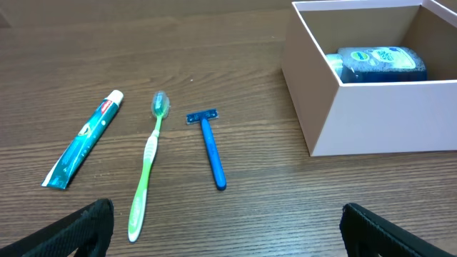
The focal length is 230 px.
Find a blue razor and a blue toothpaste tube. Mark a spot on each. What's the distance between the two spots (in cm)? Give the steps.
Blue razor: at (202, 116), depth: about 30.3 cm
Blue toothpaste tube: at (62, 171), depth: about 24.8 cm
Gap across the image: about 15.8 cm
Depth gap = 30.3 - 24.8 = 5.5 cm
Distance = sqrt(gap across the image^2 + depth gap^2) = sqrt(15.8^2 + 5.5^2) = 16.7 cm
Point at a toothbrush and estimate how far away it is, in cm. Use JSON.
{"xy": [161, 101], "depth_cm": 30.7}
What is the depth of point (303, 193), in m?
0.235
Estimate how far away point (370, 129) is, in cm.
22.8
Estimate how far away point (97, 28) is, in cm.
51.4
